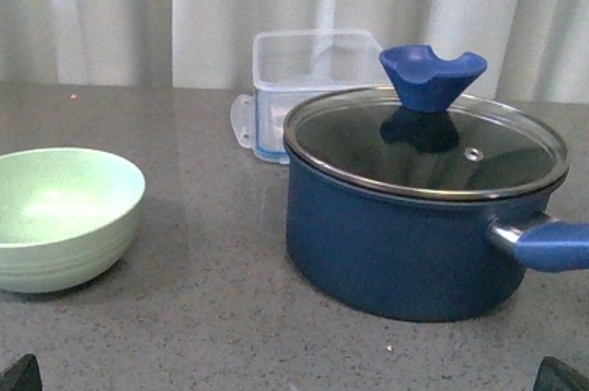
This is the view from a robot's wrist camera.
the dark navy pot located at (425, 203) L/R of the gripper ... right
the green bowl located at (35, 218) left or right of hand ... left
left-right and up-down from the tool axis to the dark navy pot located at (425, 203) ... 93 millimetres right / 69 millimetres down
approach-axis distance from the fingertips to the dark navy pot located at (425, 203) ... 198 millimetres
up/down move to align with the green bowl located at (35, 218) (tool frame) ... 134 millimetres down
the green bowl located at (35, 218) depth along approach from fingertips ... 303 millimetres
